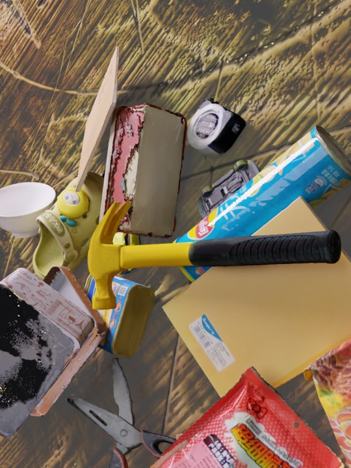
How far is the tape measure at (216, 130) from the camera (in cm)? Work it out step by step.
Edge pixels: (227, 108), (198, 151)
Real span ≈ 6.6 cm
Span in pixels = sqrt((227 - 198)^2 + (151 - 108)^2) = 52 px
Focal length ≈ 600 px
Depth = focal length * real span / span in pixels = 600 * 6.6 / 52 = 76.2 cm
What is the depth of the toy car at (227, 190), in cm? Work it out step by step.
Edge pixels: (198, 209), (255, 163)
Real span ≈ 8.8 cm
Span in pixels = sqrt((255 - 198)^2 + (209 - 163)^2) = 73 px
Depth = focal length * real span / span in pixels = 600 * 8.8 / 73 = 72.3 cm
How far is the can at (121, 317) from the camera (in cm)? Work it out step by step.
Edge pixels: (117, 276), (118, 356)
Real span ≈ 10.8 cm
Span in pixels = sqrt((118 - 117)^2 + (356 - 276)^2) = 80 px
Depth = focal length * real span / span in pixels = 600 * 10.8 / 80 = 81.0 cm
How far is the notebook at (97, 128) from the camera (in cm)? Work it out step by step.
Edge pixels: (117, 47), (77, 191)
Real span ≈ 22.1 cm
Span in pixels = sqrt((117 - 77)^2 + (191 - 47)^2) = 149 px
Depth = focal length * real span / span in pixels = 600 * 22.1 / 149 = 89.0 cm
